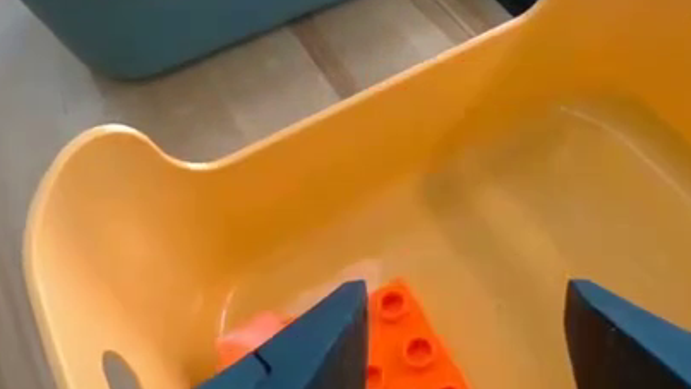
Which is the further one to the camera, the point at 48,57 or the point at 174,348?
the point at 48,57

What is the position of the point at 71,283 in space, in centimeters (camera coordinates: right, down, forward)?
(-5.8, 1.9, 12.6)

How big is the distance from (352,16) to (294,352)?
22.5 centimetres

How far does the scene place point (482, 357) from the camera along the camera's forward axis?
0.574 ft

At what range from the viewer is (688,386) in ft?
0.194

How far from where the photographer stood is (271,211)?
187mm

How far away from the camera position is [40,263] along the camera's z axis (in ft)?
0.399

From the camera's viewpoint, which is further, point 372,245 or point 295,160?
point 372,245

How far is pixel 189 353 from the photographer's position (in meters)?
0.173

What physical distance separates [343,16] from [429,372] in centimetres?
18.3

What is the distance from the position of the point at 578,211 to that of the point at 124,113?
196 millimetres

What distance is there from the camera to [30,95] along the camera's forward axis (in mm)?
269

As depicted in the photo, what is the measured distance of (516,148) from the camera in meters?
0.214

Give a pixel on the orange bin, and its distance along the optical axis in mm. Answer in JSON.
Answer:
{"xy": [667, 225], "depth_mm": 192}

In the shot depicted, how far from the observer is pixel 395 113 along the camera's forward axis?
0.607 ft

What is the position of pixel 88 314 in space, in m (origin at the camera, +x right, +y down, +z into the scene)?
(-0.054, 0.026, 0.126)

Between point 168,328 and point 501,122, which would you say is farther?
point 501,122
